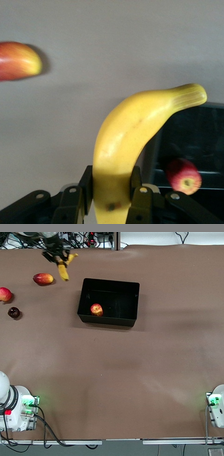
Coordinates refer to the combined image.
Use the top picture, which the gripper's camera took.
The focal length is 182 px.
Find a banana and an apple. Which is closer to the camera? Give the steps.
Banana: pixel (131, 145), depth ≈ 13.0 cm
Apple: pixel (183, 175), depth ≈ 36.3 cm
Compare the depths: 13.0 < 36.3
Closer to the camera: banana
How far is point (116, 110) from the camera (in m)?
0.136
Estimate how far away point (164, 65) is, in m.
0.368
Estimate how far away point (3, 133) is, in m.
0.377
